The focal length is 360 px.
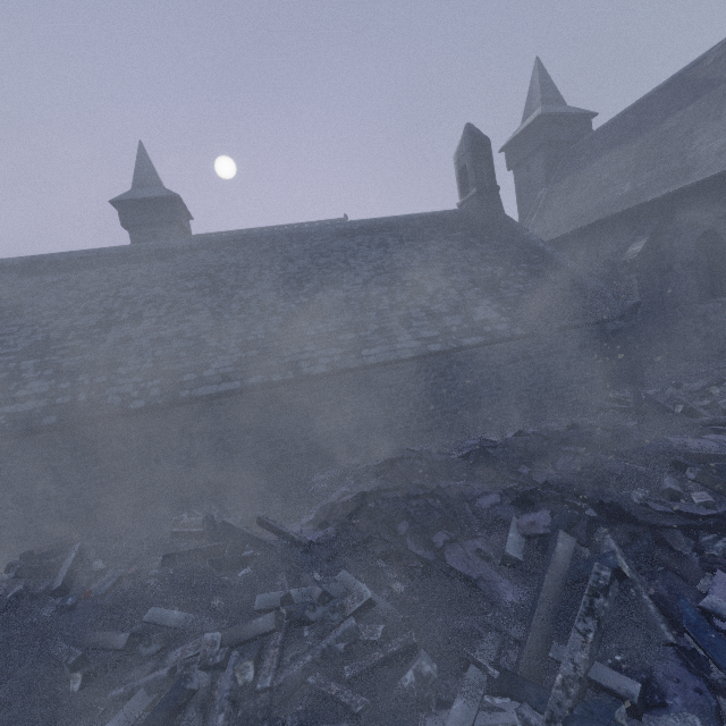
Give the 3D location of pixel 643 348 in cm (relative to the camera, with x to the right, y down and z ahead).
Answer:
(1202, -61, 1554)

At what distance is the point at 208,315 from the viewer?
12086mm

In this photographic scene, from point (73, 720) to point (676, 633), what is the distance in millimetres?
6310

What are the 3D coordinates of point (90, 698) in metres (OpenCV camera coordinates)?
(-3.02, 3.71, 4.02)

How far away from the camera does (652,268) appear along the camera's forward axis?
1551cm

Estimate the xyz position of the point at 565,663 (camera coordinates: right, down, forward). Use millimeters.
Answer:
(1919, 2843, 3439)

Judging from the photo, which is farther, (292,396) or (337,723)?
(292,396)

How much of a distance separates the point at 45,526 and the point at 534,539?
1142 centimetres

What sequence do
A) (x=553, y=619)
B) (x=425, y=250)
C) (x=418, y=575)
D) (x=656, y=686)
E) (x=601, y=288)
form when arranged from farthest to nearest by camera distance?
(x=425, y=250) > (x=601, y=288) > (x=418, y=575) > (x=553, y=619) > (x=656, y=686)

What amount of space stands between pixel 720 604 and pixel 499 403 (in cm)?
814

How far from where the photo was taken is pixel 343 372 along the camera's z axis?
10633 mm

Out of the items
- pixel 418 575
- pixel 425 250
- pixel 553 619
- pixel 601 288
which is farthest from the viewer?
pixel 425 250

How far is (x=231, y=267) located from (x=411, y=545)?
41.1ft

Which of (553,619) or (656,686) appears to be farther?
(553,619)

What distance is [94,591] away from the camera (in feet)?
21.2

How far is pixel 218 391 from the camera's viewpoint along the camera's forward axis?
32.4 ft

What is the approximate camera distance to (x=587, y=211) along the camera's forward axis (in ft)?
61.6

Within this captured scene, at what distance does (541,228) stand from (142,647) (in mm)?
25301

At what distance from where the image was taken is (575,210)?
19.8 m

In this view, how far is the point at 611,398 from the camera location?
1108cm

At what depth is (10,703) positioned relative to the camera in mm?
4531

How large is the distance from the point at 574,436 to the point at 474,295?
6.63m
